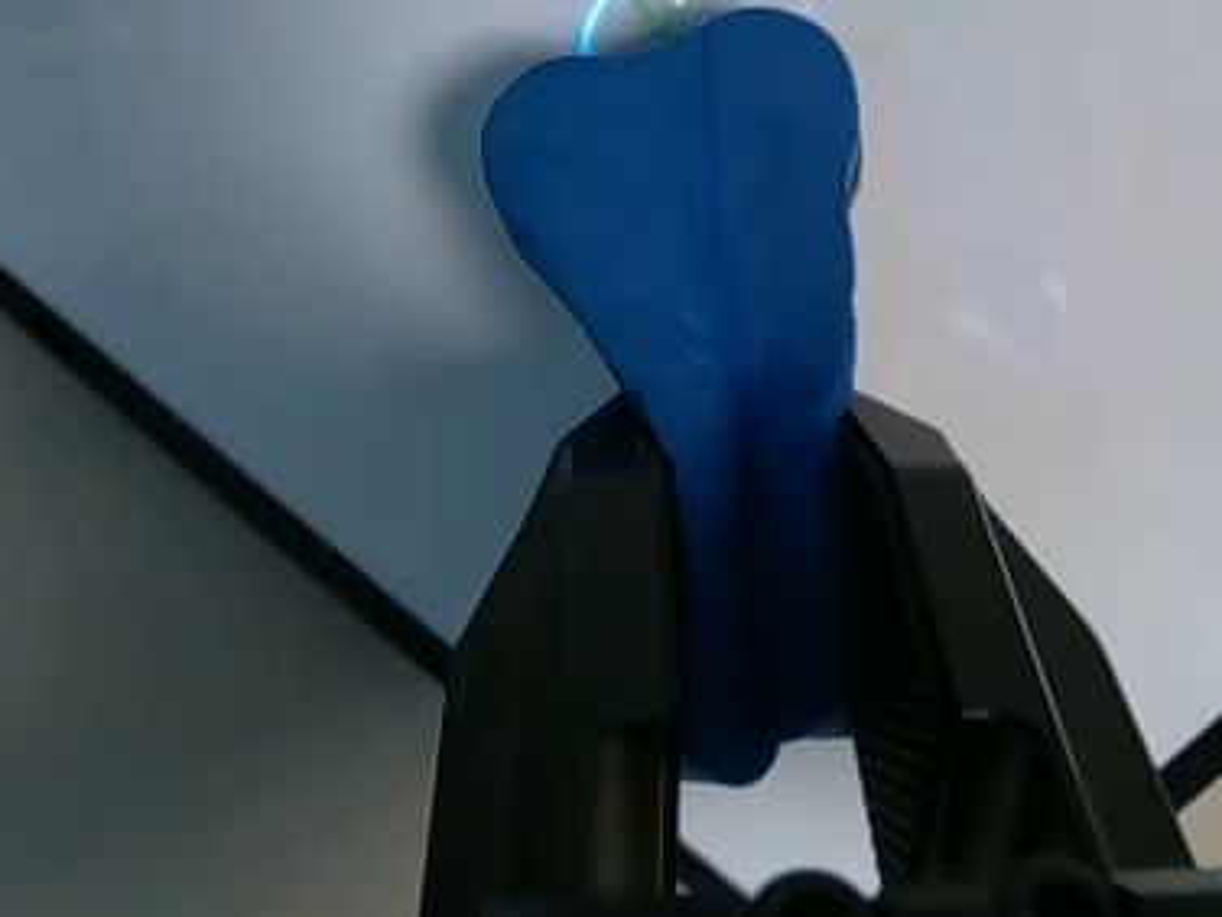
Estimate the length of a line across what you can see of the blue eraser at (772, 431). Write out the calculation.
Physical size ≈ 6.0 cm
Edge pixels: (643, 56), (844, 641)
Size in pixels = √((844 - 643)² + (641 - 56)²) = 619 px
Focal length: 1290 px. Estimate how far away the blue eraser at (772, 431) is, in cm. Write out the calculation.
Depth = focal length · physical size / size in pixels = 1290 · 6.0 / 619 = 12.5 cm
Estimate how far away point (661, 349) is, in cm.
12.3
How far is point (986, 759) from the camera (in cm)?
8.7
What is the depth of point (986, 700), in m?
0.09
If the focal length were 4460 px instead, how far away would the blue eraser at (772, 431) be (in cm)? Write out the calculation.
Depth = focal length · physical size / size in pixels = 4460 · 6.0 / 619 = 43.2 cm
